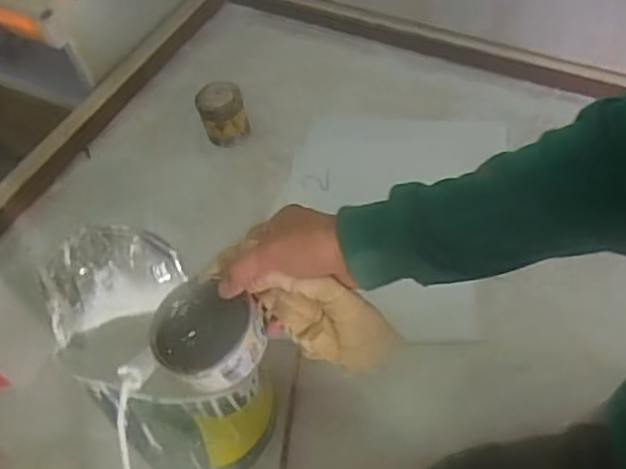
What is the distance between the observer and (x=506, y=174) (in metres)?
0.45

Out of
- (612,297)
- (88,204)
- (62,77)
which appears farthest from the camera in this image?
(62,77)

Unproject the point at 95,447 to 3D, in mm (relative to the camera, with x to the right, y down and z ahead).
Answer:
(-260, 256, 877)

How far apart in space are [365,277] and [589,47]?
65.4 cm

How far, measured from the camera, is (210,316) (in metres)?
0.62

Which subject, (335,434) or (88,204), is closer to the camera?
(335,434)

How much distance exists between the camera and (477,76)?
44.26 inches

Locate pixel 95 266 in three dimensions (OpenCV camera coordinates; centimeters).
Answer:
(-20.4, 2.8, 66.8)

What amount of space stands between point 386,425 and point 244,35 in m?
0.81

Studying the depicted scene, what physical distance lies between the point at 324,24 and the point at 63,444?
2.714ft

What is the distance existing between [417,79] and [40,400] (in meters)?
0.75

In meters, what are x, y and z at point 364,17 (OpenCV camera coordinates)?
(0.098, -0.407, 1.203)

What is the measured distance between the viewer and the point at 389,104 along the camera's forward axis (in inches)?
44.17

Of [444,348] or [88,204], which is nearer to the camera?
[444,348]

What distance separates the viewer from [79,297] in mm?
679

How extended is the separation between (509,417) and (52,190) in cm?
76.6

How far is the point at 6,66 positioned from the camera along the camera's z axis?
1480 mm

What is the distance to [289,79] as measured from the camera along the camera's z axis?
3.837 ft

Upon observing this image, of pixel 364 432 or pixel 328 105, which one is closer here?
pixel 364 432

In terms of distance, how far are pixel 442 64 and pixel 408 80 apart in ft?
0.25

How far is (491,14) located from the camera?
1.20 metres

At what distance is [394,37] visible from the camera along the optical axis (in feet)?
3.94

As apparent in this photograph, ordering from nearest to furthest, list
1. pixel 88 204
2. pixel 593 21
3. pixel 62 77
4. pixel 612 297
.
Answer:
pixel 612 297, pixel 593 21, pixel 88 204, pixel 62 77
